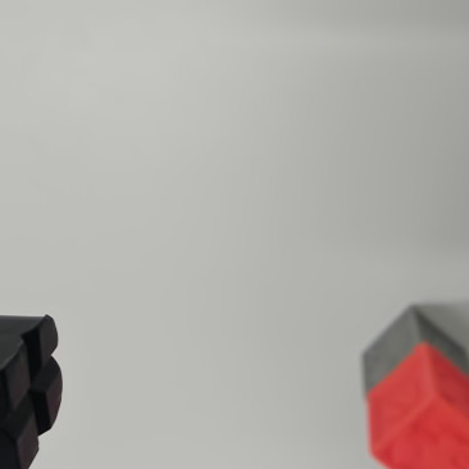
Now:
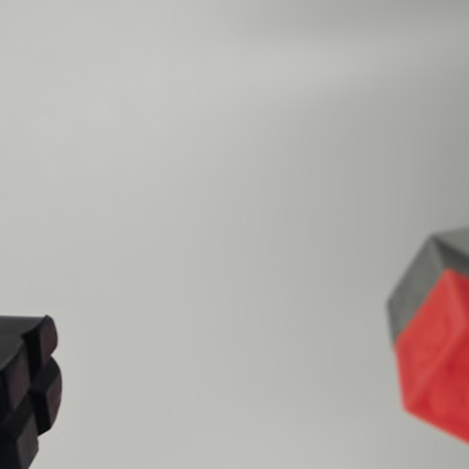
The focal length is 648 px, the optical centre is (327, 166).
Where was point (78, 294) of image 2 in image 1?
[99, 299]
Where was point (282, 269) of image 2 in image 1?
[279, 310]
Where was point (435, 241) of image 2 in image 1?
[414, 311]
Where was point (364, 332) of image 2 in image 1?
[337, 376]
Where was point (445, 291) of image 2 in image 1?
[418, 361]
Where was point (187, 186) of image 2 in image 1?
[214, 226]
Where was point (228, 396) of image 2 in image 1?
[209, 410]
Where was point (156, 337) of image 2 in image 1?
[158, 348]
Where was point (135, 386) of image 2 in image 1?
[129, 387]
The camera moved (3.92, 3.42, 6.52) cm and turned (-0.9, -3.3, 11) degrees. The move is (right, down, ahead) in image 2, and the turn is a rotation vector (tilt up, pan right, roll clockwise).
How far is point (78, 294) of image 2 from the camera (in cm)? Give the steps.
Same point in image 1: (99, 299)
Lens distortion: small
With the camera's turn undone = (99, 299) rotated by (0.9, 3.3, -11) degrees = (168, 323)
Shift in x = 168 - 78 = 90 px
Pixels from centre = 168 - 327 = -159 px
Depth = (focal length · move right - pixels from centre · move ahead) / shift = (648 · 3.92 - (-159) · 6.52) / 90 = (2540.16 - (-1036.68)) / 90 = 3576.84 / 90 = 39.7 cm
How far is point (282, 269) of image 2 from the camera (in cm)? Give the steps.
Same point in image 1: (279, 310)
Lens distortion: small
With the camera's turn undone = (279, 310) rotated by (0.9, 3.3, -11) degrees = (344, 302)
Shift in x = 344 - 282 = 62 px
Pixels from centre = 344 - 327 = 17 px
Depth = (focal length · move right - pixels from centre · move ahead) / shift = (648 · 3.92 - 17 · 6.52) / 62 = (2540.16 - 110.84) / 62 = 2429.32 / 62 = 39.2 cm
